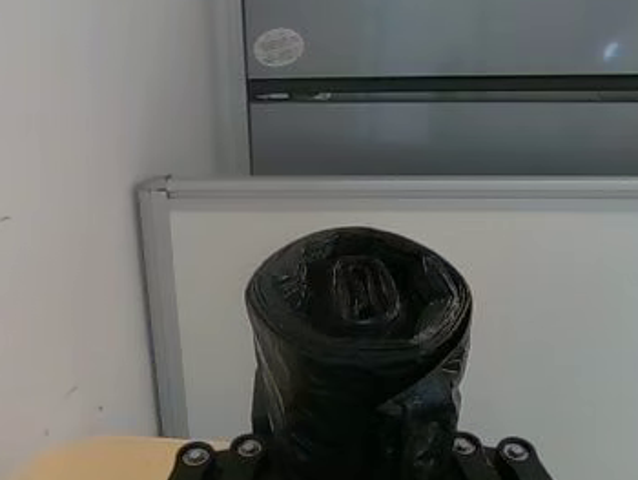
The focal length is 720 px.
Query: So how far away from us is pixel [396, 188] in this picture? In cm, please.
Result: The depth is 73.3 centimetres.
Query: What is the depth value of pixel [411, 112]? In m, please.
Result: Its depth is about 1.031 metres.
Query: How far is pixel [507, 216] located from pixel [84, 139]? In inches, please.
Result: They're about 16.1 inches apart.
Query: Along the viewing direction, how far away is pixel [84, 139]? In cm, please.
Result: About 67.5 centimetres from the camera.
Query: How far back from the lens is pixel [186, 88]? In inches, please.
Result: Roughly 36.3 inches from the viewpoint.
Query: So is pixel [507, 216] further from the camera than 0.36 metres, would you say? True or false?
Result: True
